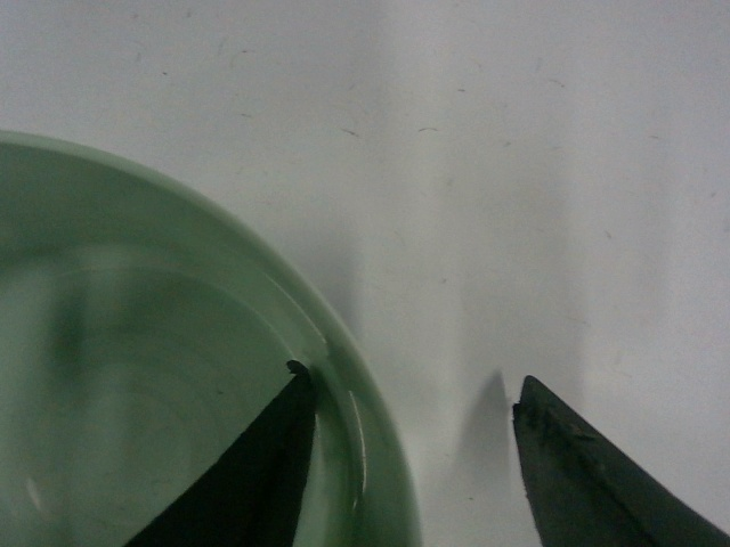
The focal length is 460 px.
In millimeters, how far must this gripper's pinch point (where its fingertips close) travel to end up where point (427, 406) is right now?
7

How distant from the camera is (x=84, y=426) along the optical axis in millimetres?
102

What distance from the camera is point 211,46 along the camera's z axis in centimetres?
10.6

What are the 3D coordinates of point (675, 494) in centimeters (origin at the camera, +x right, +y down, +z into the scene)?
(7.1, 5.0, 10.7)

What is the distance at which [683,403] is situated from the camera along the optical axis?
108mm

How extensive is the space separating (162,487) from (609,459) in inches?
3.58

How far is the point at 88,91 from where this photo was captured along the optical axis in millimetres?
104

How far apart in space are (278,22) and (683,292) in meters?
0.115

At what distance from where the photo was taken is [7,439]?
103 mm

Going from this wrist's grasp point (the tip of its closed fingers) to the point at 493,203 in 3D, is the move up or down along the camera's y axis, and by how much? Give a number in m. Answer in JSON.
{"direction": "up", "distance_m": 0.041}

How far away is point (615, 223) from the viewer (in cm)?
10.8

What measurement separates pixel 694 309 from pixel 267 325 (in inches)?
3.96

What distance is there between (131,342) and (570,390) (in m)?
0.102

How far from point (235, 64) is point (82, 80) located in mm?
35

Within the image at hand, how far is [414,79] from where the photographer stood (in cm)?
10.7

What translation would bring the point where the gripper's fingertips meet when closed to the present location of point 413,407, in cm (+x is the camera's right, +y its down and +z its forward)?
(0.0, 0.6, 0.3)

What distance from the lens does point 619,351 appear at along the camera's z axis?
107 mm

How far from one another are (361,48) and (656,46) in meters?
0.071

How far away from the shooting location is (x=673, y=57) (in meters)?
0.109

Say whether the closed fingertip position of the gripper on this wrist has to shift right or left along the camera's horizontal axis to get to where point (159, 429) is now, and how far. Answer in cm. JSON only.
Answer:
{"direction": "left", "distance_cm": 5.8}

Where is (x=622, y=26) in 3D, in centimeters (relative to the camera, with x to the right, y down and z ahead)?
(5.9, -6.1, 10.8)

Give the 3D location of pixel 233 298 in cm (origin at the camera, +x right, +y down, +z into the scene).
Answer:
(-3.2, 0.4, 10.3)
